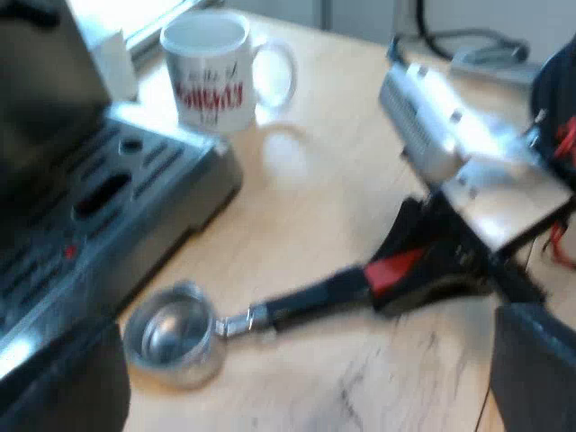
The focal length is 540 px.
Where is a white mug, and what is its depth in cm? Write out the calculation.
Position in the image: (211, 53)
Edge pixels: (171, 81), (291, 53)
Size in pixels = sqrt((291 - 171)^2 + (81 - 53)^2) = 123 px
Real size ≈ 11.6 cm
Depth = focal length * real size / size in pixels = 540 * 11.6 / 123 = 50.9 cm
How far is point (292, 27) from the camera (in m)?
0.707
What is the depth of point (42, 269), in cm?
35.6
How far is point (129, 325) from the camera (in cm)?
35.5
